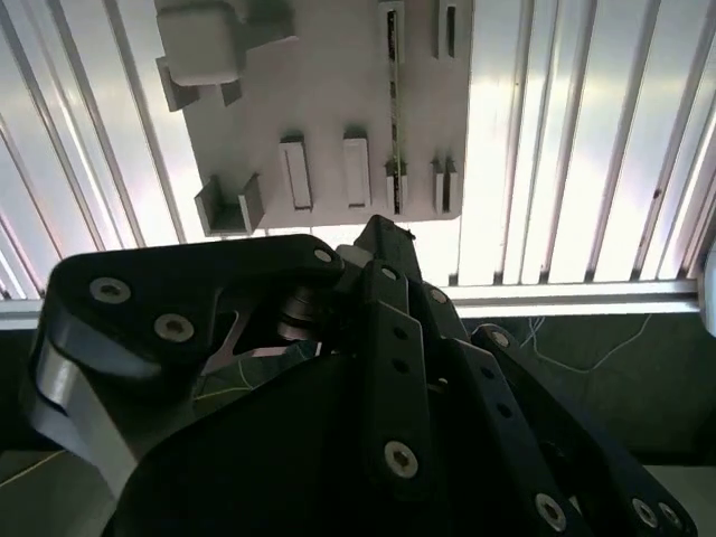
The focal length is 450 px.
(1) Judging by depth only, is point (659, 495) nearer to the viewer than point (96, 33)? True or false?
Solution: True
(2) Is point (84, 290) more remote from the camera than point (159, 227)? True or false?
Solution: False
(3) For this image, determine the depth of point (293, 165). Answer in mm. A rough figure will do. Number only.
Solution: 333
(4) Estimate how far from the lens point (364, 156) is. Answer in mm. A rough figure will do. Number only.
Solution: 326
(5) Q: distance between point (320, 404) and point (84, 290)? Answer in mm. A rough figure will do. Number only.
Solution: 44
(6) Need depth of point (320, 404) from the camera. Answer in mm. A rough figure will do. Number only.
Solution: 78
